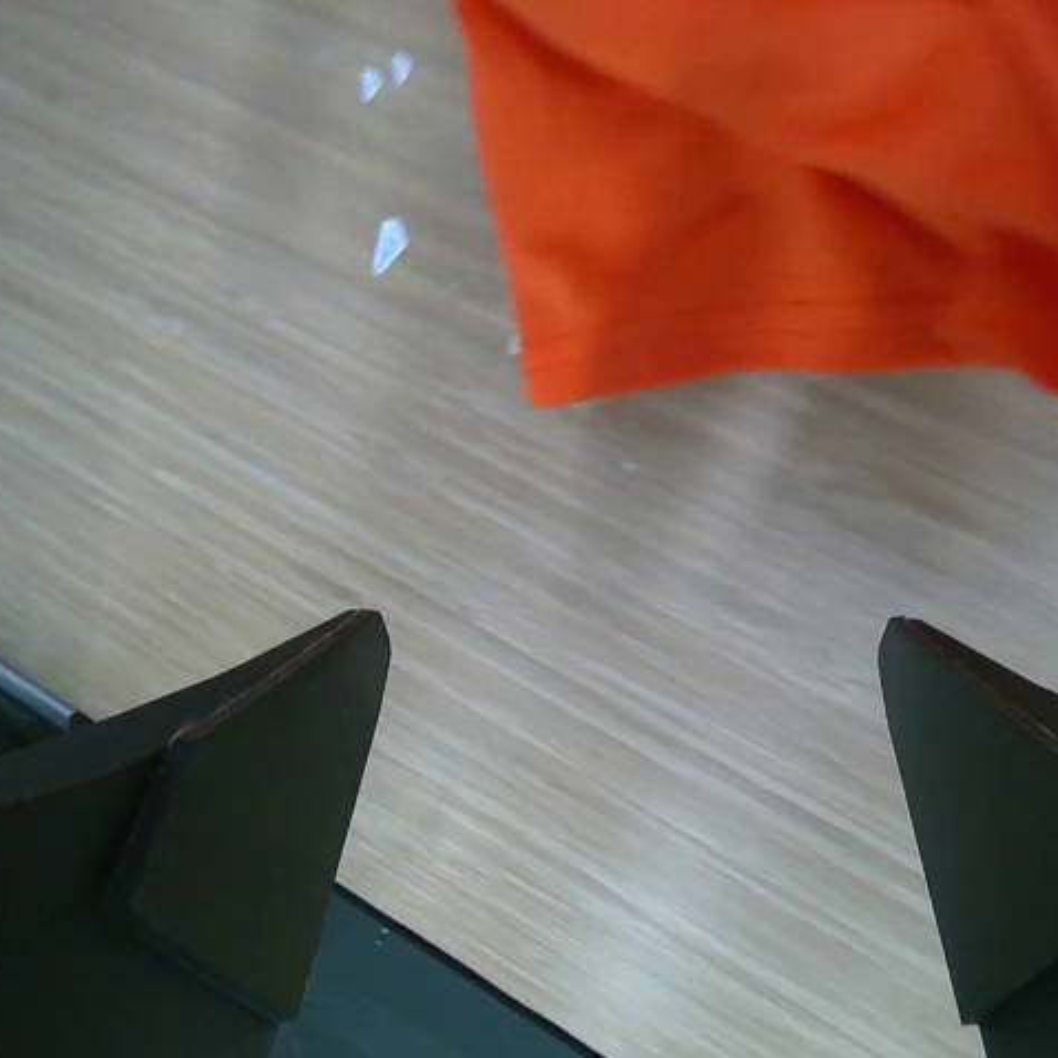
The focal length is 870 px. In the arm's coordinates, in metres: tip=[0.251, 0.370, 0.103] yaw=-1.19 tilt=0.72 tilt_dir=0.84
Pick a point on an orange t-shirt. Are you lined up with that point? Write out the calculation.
Orange t-shirt: at (740, 187)
Going straight down, the gripper lands at: (747, 528)
Gap right in the picture ≈ -0.003 m
Gap up in the picture ≈ 0.082 m
Picture right, in the arm's axes = (cos(yaw), sin(yaw)) = (cos(-1.19), sin(-1.19)) = (0.372, -0.928)
Picture up, in the arm's axes = (-sin(yaw), cos(yaw)) = (0.928, 0.372)
Move = gap right × picture right + gap up × picture up = -0.003 × (0.372, -0.928) + 0.082 × (0.928, 0.372) = (0.075, 0.033) m
Goal = tip + move = (0.251, 0.370) + (0.075, 0.033) = (0.326, 0.403) m
Length of the move = √(0.075² + 0.033²) = 0.082 m
Lined up (within 0.02 m)? 0.082 ≥ 0.02, so no
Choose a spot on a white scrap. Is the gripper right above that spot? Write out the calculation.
White scrap: at (390, 244)
Going straight down, the gripper lands at: (747, 528)
Gap right in the picture ≈ -0.103 m
Gap up in the picture ≈ 0.071 m
Picture right, in the arm's axes = (cos(yaw), sin(yaw)) = (cos(-1.19), sin(-1.19)) = (0.372, -0.928)
Picture up, in the arm's axes = (-sin(yaw), cos(yaw)) = (0.928, 0.372)
Move = gap right × picture right + gap up × picture up = -0.103 × (0.372, -0.928) + 0.071 × (0.928, 0.372) = (0.028, 0.122) m
Goal = tip + move = (0.251, 0.370) + (0.028, 0.122) = (0.279, 0.492) m
Length of the move = √(0.028² + 0.122²) = 0.125 m
Lined up (within 0.02 m)? 0.125 ≥ 0.02, so no
